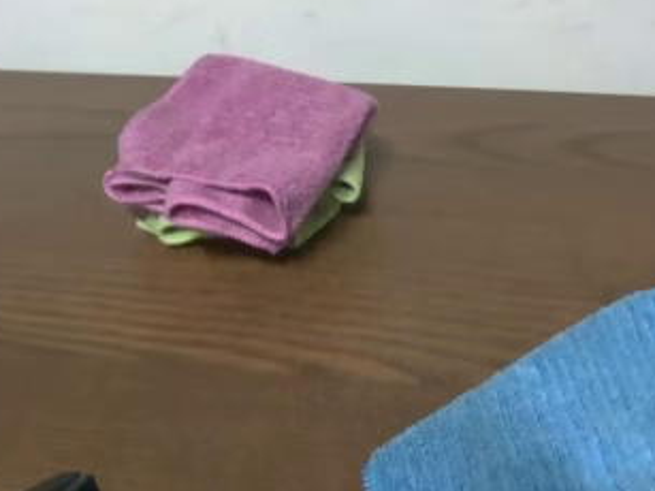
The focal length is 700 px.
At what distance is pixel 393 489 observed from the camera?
274 mm

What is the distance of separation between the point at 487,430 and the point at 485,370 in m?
0.043

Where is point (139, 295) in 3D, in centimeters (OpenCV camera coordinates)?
(-10.2, 2.8, 39.9)

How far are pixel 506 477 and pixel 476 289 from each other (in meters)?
0.127

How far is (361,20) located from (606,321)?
1.259 ft

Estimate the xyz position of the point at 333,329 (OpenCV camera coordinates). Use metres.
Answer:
(0.004, 0.044, 0.360)

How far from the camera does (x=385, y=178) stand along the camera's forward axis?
19.04 inches

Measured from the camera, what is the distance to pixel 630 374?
1.003ft

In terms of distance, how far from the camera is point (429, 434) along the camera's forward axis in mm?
293

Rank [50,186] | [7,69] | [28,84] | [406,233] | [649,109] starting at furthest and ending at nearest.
[7,69]
[28,84]
[649,109]
[50,186]
[406,233]

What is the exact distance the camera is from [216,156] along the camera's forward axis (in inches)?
15.87

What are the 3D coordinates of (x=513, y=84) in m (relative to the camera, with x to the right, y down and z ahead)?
(0.167, -0.145, 0.611)

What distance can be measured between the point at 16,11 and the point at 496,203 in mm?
506

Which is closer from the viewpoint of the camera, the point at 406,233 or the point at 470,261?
the point at 470,261

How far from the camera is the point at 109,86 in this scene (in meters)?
0.658

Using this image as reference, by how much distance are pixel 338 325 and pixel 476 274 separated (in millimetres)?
86

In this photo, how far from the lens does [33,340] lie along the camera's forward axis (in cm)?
37.5

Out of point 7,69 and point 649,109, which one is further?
point 7,69

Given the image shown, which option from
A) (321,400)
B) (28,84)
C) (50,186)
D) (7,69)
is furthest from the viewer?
(7,69)

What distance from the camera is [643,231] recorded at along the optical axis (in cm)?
40.8

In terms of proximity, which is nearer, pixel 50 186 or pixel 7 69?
pixel 50 186

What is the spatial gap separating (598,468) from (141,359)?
0.222 meters

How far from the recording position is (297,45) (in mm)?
641
